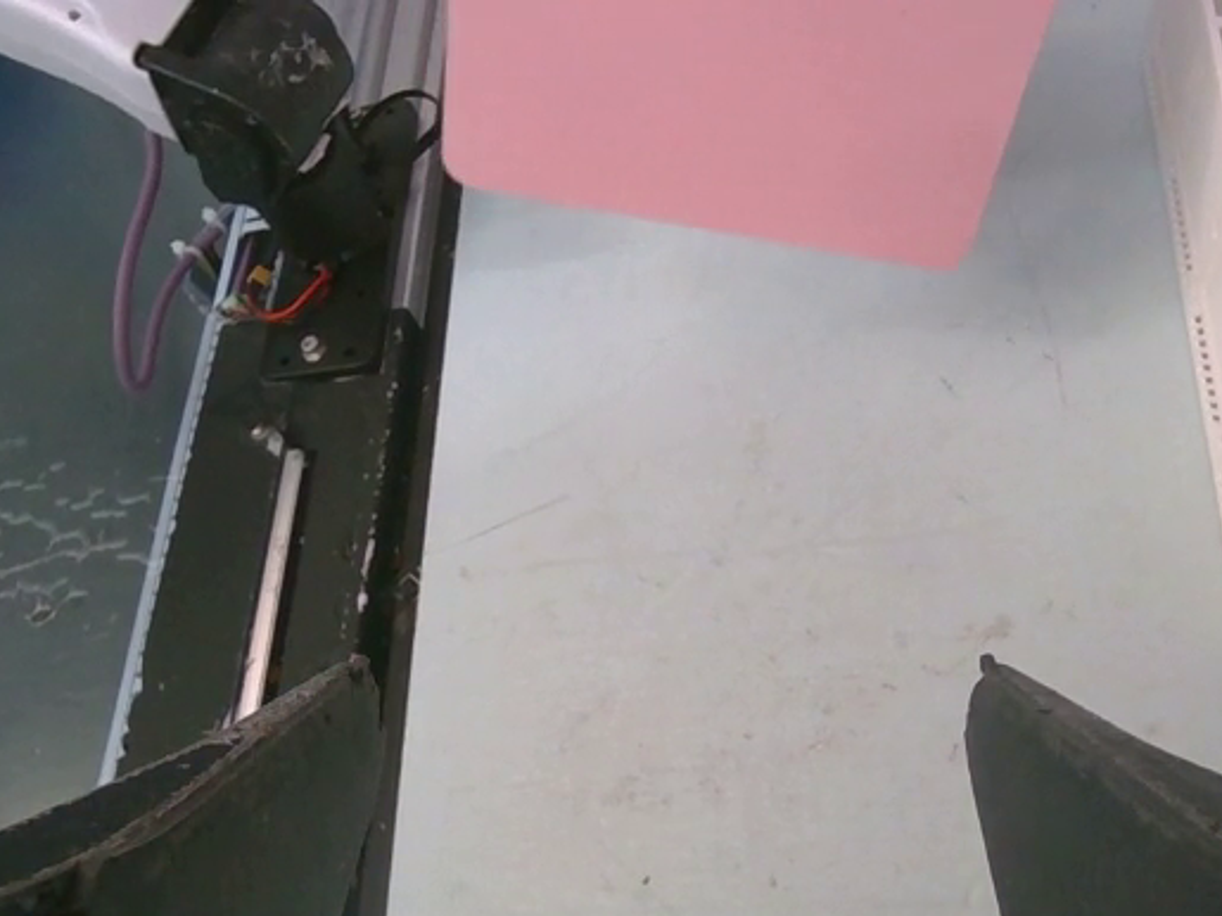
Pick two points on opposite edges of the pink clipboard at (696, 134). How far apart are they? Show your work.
Real span: about 22.3 cm
Edges: (444, 134), (1009, 134)
Span in pixels = 1009 - 444 = 565 px
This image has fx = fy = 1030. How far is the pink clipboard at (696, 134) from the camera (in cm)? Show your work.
Distance = focal length * real span / span in pixels = 1030 * 22.3 / 565 = 40.7 cm
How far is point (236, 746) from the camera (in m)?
0.107
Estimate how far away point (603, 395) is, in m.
0.522
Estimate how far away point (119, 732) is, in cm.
49.7
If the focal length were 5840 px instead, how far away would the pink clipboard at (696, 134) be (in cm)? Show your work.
Distance = focal length * real span / span in pixels = 5840 * 22.3 / 565 = 230.5 cm
